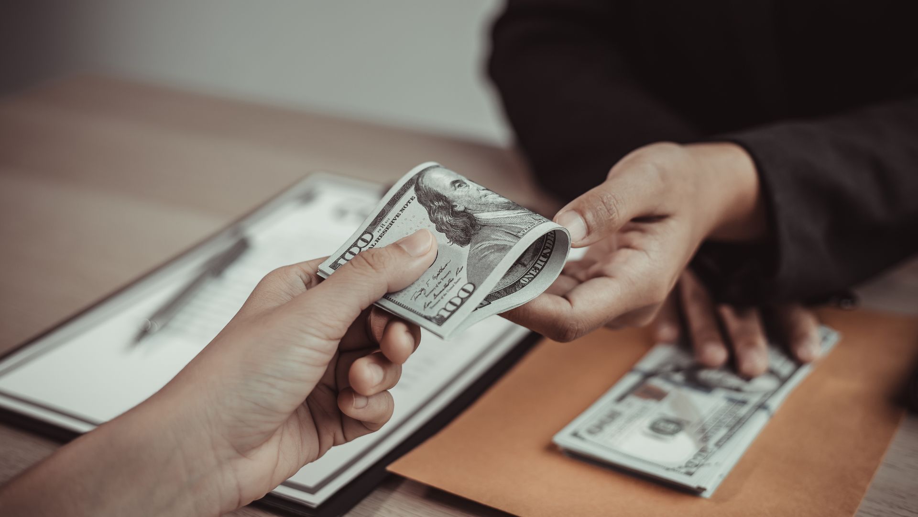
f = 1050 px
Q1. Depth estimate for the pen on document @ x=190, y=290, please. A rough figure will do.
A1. 0.69 m

